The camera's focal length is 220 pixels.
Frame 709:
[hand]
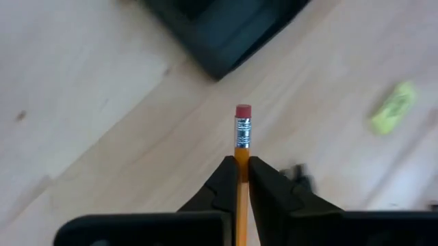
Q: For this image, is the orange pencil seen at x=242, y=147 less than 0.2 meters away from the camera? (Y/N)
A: Y
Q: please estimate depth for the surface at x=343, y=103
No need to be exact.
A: 0.18 meters
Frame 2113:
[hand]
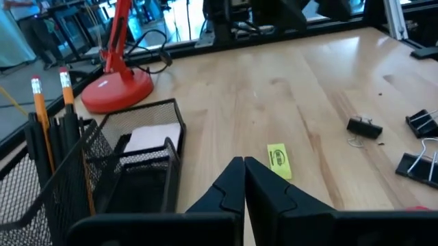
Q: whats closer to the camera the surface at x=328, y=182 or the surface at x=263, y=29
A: the surface at x=328, y=182
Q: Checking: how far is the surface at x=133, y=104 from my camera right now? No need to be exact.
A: 0.45 meters
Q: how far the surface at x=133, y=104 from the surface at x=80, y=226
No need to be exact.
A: 0.44 meters
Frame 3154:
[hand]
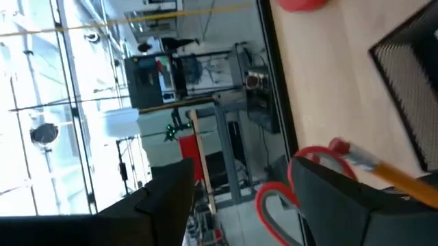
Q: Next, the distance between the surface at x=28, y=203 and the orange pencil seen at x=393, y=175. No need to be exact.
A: 3.42 meters
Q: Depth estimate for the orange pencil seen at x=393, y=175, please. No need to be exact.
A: 0.11 meters
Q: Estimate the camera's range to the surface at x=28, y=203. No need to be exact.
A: 2.50 meters
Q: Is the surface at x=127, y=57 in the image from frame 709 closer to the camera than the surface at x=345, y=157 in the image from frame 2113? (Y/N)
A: Y
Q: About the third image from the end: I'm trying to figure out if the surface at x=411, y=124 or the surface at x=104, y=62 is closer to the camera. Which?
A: the surface at x=104, y=62
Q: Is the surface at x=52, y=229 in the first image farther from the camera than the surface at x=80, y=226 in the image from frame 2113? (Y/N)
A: Y
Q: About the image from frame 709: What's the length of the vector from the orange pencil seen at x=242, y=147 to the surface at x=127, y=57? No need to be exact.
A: 0.09 meters
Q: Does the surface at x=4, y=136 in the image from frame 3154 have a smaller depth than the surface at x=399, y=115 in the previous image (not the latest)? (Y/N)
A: N
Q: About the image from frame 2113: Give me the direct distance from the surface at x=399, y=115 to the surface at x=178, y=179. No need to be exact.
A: 0.29 meters
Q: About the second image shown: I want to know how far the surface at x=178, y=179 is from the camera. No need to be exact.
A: 0.26 meters
